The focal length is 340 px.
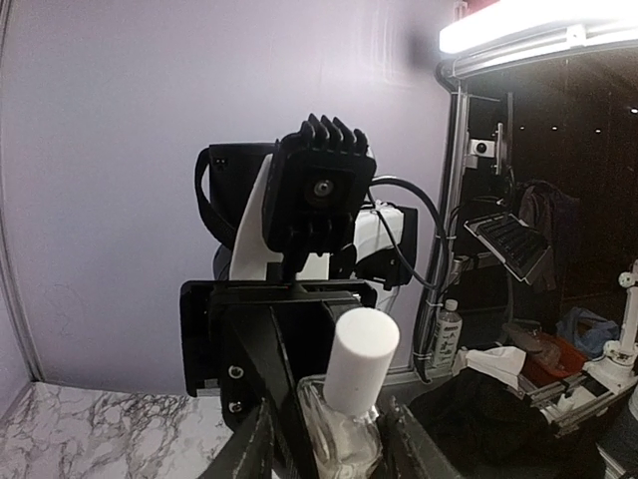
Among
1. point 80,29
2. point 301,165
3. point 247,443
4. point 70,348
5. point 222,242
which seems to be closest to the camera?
point 247,443

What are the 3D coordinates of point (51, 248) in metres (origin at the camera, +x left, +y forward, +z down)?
(0.595, 0.564, 0.006)

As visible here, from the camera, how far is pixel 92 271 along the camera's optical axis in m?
0.600

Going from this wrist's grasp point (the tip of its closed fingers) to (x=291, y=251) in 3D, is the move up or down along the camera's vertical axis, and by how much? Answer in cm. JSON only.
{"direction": "up", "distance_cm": 5.1}

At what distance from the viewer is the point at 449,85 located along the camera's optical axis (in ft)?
2.073

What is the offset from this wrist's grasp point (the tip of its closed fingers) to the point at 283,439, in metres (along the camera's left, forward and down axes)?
(0.014, 0.000, 0.008)

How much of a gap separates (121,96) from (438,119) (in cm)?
64.8

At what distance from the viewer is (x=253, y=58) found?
557mm

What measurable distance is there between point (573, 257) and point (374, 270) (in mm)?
1424

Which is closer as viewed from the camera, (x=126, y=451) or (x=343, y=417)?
(x=343, y=417)

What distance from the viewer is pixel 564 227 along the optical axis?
4.180ft

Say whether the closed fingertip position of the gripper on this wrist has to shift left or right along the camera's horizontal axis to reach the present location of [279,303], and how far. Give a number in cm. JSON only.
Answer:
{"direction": "left", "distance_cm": 2.1}

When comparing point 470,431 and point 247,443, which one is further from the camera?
point 470,431

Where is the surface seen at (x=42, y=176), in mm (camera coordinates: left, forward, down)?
(591, 521, -146)

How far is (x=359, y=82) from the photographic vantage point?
1.995 feet

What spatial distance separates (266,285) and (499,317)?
1533 mm

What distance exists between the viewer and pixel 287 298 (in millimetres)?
149

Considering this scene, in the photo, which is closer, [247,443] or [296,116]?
[247,443]

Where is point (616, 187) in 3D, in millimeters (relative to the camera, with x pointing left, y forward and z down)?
(-2696, 2280, -544)

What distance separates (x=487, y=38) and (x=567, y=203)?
1.202m

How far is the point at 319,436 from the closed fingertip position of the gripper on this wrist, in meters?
0.006

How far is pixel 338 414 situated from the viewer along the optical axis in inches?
3.49

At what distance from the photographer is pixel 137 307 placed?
642mm

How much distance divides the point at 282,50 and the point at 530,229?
81.0 centimetres

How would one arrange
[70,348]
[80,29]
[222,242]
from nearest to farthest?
[222,242] < [80,29] < [70,348]

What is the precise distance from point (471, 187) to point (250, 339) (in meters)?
0.684

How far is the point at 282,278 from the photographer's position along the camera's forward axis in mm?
161
